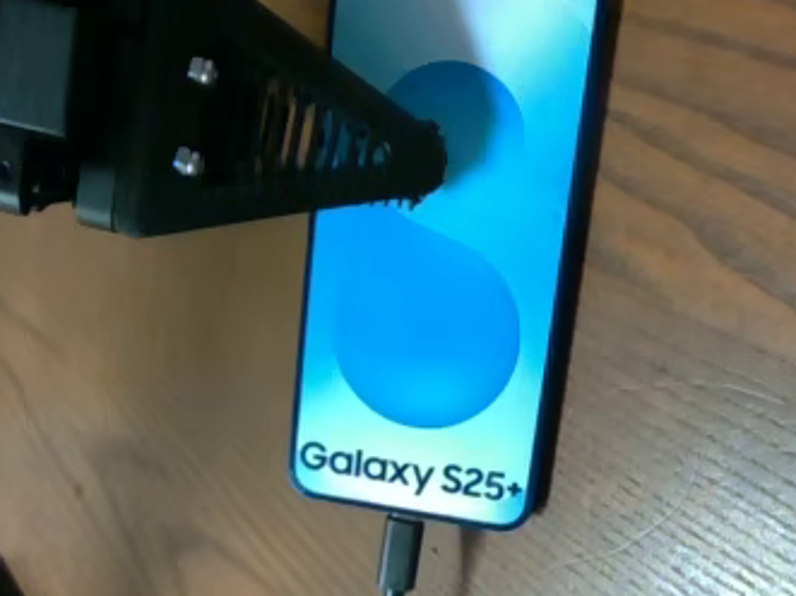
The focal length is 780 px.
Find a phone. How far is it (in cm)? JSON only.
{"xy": [441, 277], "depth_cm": 22.7}
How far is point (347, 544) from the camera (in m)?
0.297
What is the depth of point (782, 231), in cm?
18.1
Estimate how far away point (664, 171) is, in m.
0.201
